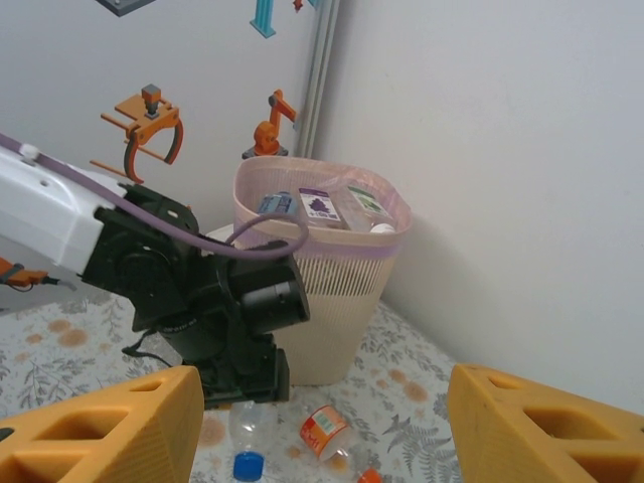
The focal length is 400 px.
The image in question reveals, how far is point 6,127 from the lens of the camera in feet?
1.95

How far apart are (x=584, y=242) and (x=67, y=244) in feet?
2.16

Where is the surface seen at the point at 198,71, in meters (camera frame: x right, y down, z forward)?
(-0.233, -0.316, 0.739)

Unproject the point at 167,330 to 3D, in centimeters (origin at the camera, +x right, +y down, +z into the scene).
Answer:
(-12.4, 7.1, 31.4)

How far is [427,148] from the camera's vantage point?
0.78m

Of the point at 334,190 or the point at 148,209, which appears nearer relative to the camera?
the point at 148,209

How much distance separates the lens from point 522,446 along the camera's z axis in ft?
0.20

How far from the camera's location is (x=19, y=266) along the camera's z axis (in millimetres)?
702

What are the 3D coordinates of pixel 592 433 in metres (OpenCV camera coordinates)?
(0.045, 0.033, 0.066)

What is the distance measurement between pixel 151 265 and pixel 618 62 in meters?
0.63

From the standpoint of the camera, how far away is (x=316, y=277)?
512 mm

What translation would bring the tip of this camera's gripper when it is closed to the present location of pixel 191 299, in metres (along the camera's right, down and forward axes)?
(-0.099, 0.010, 0.204)

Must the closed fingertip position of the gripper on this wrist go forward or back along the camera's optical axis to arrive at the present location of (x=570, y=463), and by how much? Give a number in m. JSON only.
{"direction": "back", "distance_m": 0.039}

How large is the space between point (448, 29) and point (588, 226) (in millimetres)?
409

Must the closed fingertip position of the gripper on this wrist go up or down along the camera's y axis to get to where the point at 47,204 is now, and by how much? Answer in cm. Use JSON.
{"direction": "up", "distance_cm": 5.7}

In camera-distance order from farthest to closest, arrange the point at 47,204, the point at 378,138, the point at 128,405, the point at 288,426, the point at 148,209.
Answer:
the point at 378,138 > the point at 288,426 > the point at 148,209 > the point at 47,204 > the point at 128,405

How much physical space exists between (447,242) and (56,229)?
668mm

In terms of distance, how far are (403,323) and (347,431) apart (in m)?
0.33

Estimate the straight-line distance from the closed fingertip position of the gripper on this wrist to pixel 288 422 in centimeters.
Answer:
53.9

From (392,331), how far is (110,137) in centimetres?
64.0

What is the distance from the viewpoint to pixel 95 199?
10.42 inches

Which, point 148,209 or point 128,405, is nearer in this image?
point 128,405

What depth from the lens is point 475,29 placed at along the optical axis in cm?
66.2

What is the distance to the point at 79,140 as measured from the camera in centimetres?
66.7

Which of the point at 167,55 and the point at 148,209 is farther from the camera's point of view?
the point at 167,55

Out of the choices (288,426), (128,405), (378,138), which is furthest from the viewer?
(378,138)

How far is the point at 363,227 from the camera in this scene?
56.4 cm
